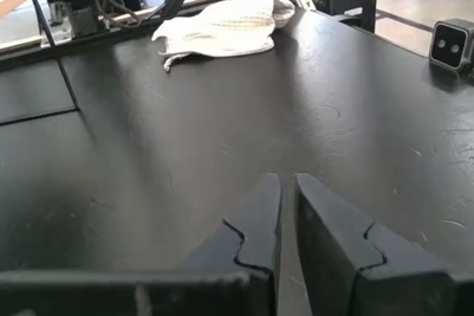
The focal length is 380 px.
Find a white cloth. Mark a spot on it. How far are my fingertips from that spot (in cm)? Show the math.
Where the fingertips would meet: at (288, 193), depth ≈ 11.0 cm
White cloth: at (229, 30), depth ≈ 55.4 cm
Forward = object depth - fingertip depth = 55.4 - 11.0 = 44.4 cm
Right of the fingertips ≈ -4.3 cm
Down from the fingertips ≈ -15.9 cm
Straight-line distance = √(forward² + right² + down²) = √(44.4² + (-4.3)² + (-15.9)²) = 47.4 cm
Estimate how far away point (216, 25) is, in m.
0.559
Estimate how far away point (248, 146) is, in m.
0.358
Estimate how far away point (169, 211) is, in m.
0.302
